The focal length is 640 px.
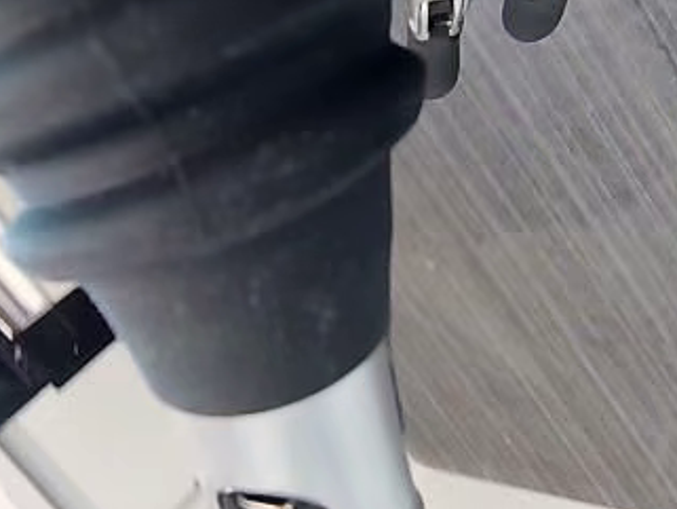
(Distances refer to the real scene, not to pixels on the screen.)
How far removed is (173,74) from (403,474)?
0.173 ft

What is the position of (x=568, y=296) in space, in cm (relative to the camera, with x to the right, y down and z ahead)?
(32.3, 5.8, 97.1)

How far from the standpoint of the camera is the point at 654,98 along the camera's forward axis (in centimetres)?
73.6

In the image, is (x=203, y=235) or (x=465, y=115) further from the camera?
(x=465, y=115)

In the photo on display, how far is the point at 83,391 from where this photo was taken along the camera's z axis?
1402 millimetres

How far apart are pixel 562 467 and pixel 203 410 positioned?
126.0 cm

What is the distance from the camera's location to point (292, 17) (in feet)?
0.17

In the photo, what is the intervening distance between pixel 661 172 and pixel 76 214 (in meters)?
0.83

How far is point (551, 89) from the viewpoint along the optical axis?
80.2 cm

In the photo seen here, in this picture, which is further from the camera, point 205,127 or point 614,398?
point 614,398

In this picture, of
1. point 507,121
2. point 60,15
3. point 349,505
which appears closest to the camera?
point 60,15

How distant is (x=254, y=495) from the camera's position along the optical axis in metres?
0.07

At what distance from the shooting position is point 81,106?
4.8 centimetres

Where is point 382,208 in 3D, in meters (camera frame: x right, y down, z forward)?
(0.004, -0.005, 0.066)

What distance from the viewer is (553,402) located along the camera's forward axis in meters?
1.12

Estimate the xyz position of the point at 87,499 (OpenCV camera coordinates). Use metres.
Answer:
(-0.553, 0.541, 1.371)

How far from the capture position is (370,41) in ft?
0.19

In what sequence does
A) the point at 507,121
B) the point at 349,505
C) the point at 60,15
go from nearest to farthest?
the point at 60,15 < the point at 349,505 < the point at 507,121

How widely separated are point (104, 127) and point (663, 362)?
1.00 metres

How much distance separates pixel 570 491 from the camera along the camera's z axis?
1.23 metres

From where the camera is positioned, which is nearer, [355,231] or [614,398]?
[355,231]

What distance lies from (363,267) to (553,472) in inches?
50.76
